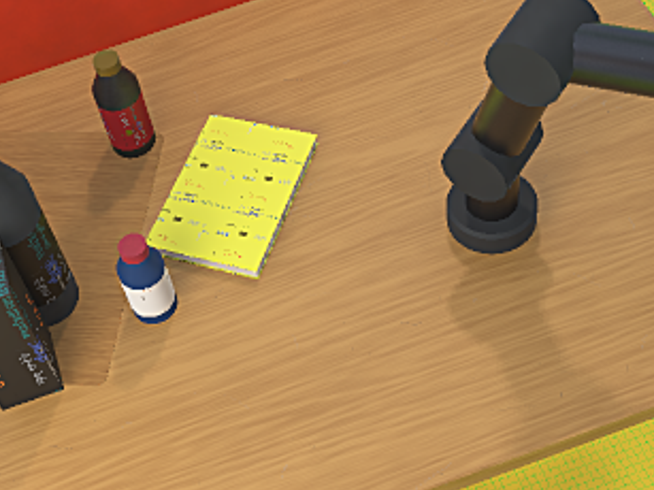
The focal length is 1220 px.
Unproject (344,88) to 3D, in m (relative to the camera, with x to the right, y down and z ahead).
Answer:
(0.019, -0.190, 1.478)

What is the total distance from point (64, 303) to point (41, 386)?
0.101m

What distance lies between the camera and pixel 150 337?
1296 millimetres

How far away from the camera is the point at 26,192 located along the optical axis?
1181 mm

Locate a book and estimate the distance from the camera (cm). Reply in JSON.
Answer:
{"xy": [233, 194], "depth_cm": 137.9}

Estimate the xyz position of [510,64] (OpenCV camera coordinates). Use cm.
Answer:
(15.8, -15.7, 107.0)

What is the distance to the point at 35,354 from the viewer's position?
120.4cm

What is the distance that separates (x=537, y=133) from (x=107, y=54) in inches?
19.03

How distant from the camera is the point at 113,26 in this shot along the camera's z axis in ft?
6.076

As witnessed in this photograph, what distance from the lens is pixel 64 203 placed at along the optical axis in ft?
4.647

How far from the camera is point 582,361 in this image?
4.037ft

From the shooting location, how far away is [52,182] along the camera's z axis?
143.8 cm

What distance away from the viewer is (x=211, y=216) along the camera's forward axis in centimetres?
136.4
